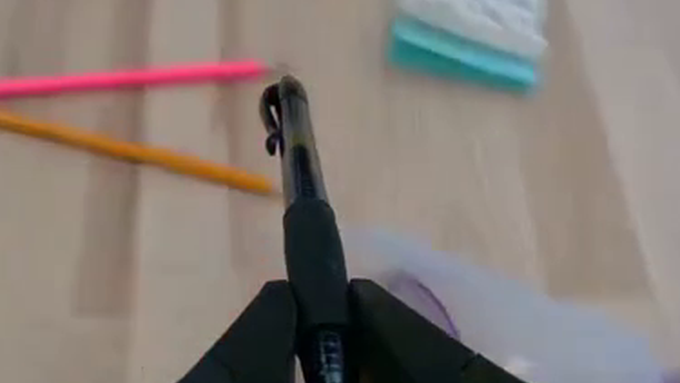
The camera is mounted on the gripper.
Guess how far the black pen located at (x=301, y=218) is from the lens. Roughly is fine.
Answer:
11 centimetres
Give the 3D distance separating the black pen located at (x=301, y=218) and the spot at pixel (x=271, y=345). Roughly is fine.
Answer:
4 centimetres
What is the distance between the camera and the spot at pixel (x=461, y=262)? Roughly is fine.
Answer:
28 centimetres
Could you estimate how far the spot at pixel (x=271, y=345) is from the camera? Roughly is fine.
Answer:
8 centimetres
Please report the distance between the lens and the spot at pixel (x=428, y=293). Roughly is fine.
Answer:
27 centimetres
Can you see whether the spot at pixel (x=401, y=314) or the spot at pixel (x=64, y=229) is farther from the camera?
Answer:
The spot at pixel (x=64, y=229)
